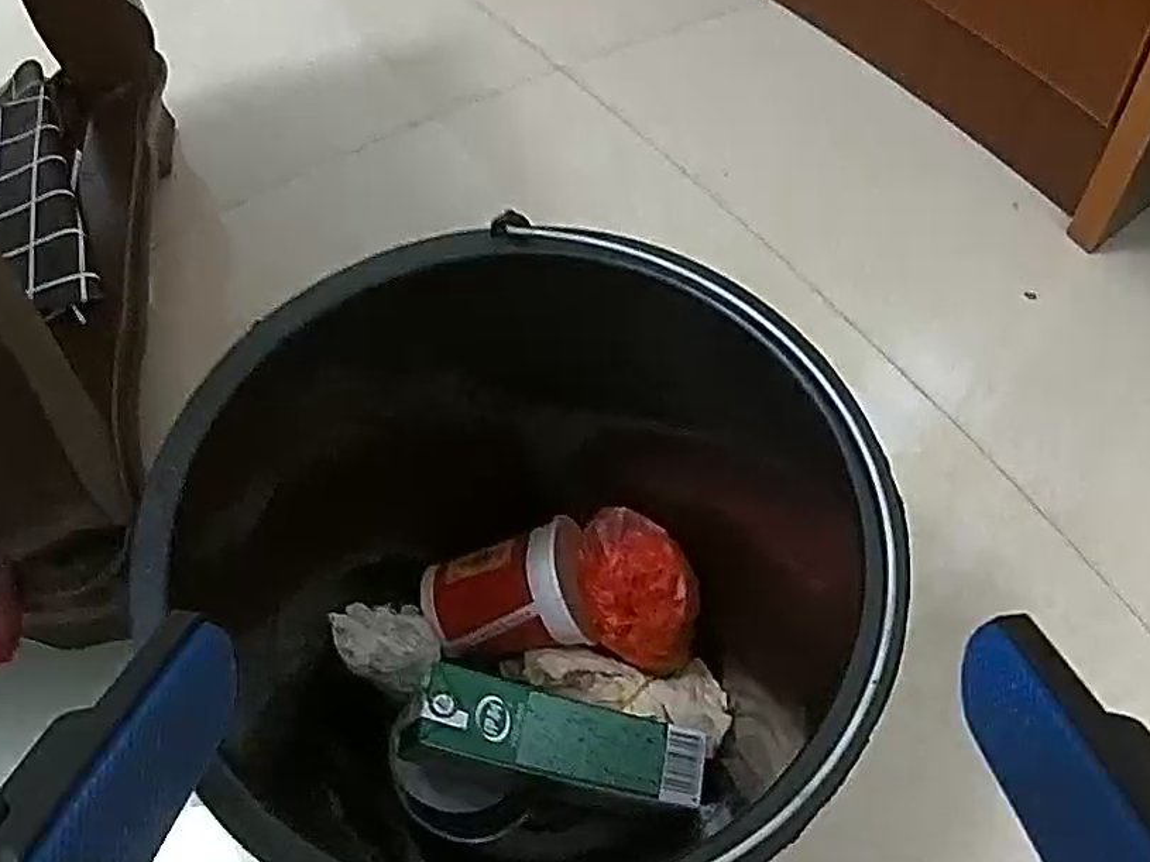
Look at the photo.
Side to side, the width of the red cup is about 0.056m.
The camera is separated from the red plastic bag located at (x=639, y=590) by 0.388m.
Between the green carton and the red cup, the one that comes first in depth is the green carton.
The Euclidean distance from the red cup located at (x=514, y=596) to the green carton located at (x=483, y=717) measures 0.083m.
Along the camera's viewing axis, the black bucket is 0.369m out.
